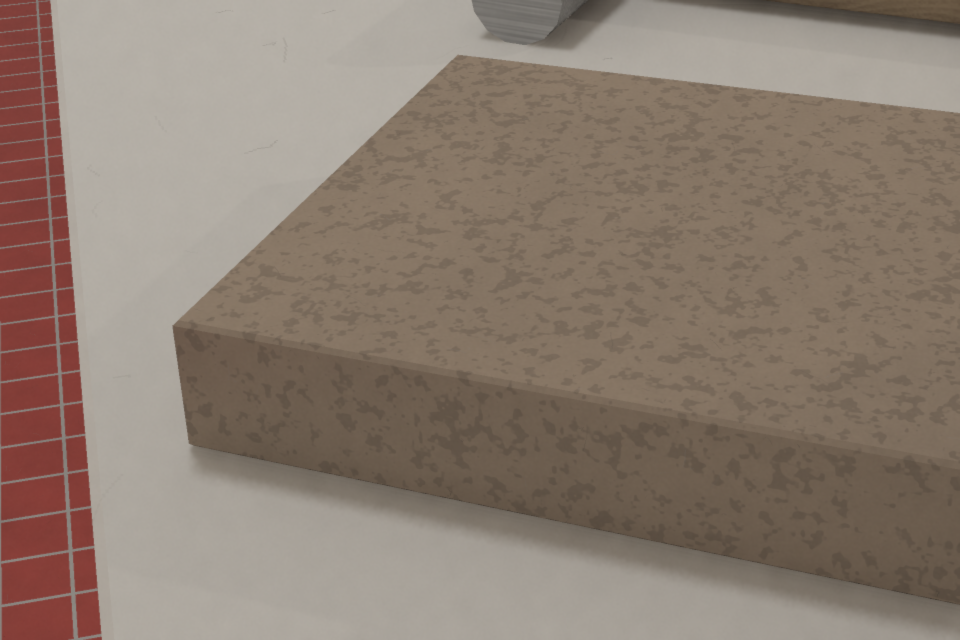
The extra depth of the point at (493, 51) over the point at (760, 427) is 20.5cm.
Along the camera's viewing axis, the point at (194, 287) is 35.7cm out.
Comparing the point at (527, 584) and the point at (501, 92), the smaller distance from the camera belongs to the point at (527, 584).
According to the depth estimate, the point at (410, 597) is 26.9cm from the camera.
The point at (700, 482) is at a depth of 26.9cm.
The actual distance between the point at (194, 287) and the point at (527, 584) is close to 11.9cm.
